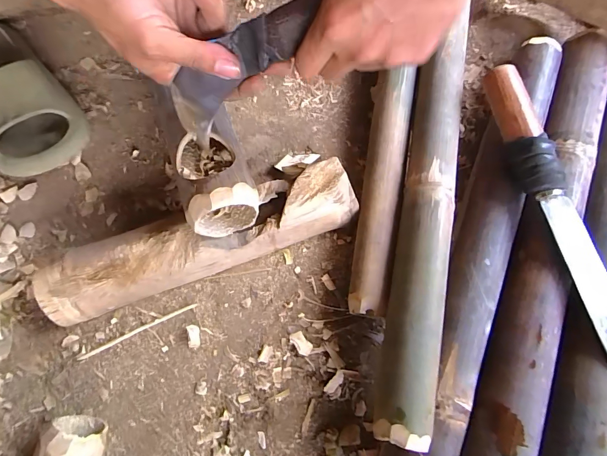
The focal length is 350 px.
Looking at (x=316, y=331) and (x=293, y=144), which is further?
(x=293, y=144)

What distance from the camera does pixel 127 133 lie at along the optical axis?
0.415m

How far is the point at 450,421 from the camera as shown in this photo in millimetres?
293

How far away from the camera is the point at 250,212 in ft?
1.105

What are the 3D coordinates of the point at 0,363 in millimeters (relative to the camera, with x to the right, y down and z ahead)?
(-299, 134, 338)

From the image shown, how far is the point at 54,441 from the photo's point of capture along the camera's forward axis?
27.0 centimetres

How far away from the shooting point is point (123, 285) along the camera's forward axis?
1.093 ft

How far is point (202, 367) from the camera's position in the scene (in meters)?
0.344

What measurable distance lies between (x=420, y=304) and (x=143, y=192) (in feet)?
1.047

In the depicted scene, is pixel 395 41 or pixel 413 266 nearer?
pixel 395 41

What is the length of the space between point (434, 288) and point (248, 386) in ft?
0.655

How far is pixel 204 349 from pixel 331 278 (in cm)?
14.8

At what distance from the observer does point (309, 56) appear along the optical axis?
241mm

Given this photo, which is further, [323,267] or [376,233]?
[323,267]

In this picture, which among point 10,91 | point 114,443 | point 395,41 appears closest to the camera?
point 395,41

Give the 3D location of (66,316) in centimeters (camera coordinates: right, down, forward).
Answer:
(-22.9, 8.6, 33.1)

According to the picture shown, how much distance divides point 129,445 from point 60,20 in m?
0.527

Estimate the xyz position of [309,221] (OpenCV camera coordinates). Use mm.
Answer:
(6, -7, 353)

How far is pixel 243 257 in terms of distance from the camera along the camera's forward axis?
357 millimetres

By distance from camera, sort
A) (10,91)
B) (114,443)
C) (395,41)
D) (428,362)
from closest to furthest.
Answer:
(395,41) → (428,362) → (114,443) → (10,91)

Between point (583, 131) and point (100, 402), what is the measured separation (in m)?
0.556

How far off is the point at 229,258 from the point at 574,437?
0.333 m

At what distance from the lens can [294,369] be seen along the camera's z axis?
1.128ft
